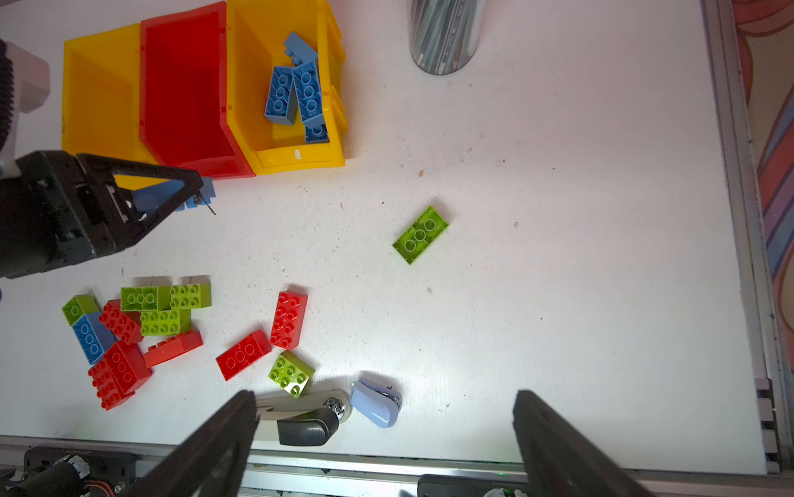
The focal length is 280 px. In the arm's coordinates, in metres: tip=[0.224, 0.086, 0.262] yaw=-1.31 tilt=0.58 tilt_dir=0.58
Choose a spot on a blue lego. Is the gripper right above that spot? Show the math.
Blue lego: at (282, 104)
Where the gripper would land: (421, 308)
Gap right in the image ≈ -0.172 m
Gap up in the image ≈ 0.244 m
Image right, in the arm's axes = (cos(yaw), sin(yaw)) = (cos(-1.31), sin(-1.31)) = (0.258, -0.966)
Image up, in the arm's axes = (-sin(yaw), cos(yaw)) = (0.966, 0.258)
Move = gap right · image right + gap up · image up = -0.172 · (0.258, -0.966) + 0.244 · (0.966, 0.258) = (0.191, 0.229) m
Target = tip + move = (0.224, 0.086) + (0.191, 0.229) = (0.415, 0.315) m
Length of the move = √(0.191² + 0.229²) = 0.298 m
Lined up (within 0.02 m)? 0.298 ≥ 0.02, so no
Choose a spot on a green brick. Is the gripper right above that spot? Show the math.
Green brick: at (428, 226)
Where the gripper would land: (421, 308)
Gap right in the image ≈ 0.010 m
Gap up in the image ≈ 0.092 m
Image right, in the arm's axes = (cos(yaw), sin(yaw)) = (cos(-1.31), sin(-1.31)) = (0.258, -0.966)
Image up, in the arm's axes = (-sin(yaw), cos(yaw)) = (0.966, 0.258)
Move = gap right · image right + gap up · image up = 0.010 · (0.258, -0.966) + 0.092 · (0.966, 0.258) = (0.091, 0.014) m
Target = tip + move = (0.224, 0.086) + (0.091, 0.014) = (0.315, 0.100) m
Length of the move = √(0.091² + 0.014²) = 0.092 m
Lined up (within 0.02 m)? 0.092 ≥ 0.02, so no
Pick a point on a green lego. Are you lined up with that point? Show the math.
Green lego: at (290, 373)
Where the gripper would land: (421, 308)
Gap right in the image ≈ -0.161 m
Gap up in the image ≈ -0.075 m
Image right, in the arm's axes = (cos(yaw), sin(yaw)) = (cos(-1.31), sin(-1.31)) = (0.258, -0.966)
Image up, in the arm's axes = (-sin(yaw), cos(yaw)) = (0.966, 0.258)
Move = gap right · image right + gap up · image up = -0.161 · (0.258, -0.966) + (-0.075) · (0.966, 0.258) = (-0.114, 0.136) m
Target = tip + move = (0.224, 0.086) + (-0.114, 0.136) = (0.110, 0.222) m
Length of the move = √((-0.114)² + 0.136²) = 0.177 m
Lined up (within 0.02 m)? 0.177 ≥ 0.02, so no
